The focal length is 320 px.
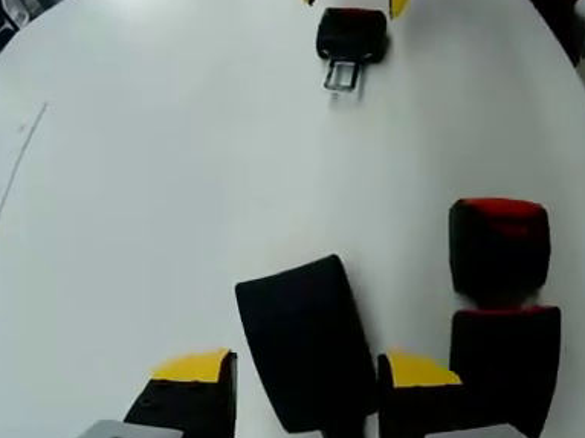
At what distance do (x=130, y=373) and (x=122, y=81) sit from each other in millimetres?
249

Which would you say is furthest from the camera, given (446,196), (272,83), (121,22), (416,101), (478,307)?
(121,22)

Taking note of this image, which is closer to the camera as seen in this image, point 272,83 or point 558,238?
point 558,238

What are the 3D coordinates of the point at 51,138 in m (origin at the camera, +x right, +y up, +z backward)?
(-0.245, 0.076, -0.253)

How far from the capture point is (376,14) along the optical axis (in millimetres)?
204

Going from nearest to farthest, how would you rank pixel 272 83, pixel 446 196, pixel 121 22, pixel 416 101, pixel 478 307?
1. pixel 478 307
2. pixel 446 196
3. pixel 416 101
4. pixel 272 83
5. pixel 121 22

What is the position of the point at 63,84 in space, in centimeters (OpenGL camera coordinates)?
(-27.2, 15.2, -28.7)

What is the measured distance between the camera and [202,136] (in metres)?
0.210

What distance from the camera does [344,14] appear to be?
0.209m

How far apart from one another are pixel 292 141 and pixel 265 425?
163 mm

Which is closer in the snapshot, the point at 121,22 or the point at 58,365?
the point at 58,365

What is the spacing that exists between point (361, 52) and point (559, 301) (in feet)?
0.669

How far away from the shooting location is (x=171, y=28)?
27.4 cm

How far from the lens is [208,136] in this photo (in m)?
0.209

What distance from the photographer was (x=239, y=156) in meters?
0.198

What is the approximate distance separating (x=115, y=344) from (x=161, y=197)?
0.099 m

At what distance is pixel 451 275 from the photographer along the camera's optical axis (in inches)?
5.89

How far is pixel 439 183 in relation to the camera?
0.168m

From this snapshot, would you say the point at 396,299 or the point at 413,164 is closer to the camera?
the point at 396,299

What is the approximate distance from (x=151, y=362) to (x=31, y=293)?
13.5 cm

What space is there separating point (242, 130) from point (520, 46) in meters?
0.240

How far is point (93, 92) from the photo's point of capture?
26.2 cm

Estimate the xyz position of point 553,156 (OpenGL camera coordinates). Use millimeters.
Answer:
(170, 38, -158)
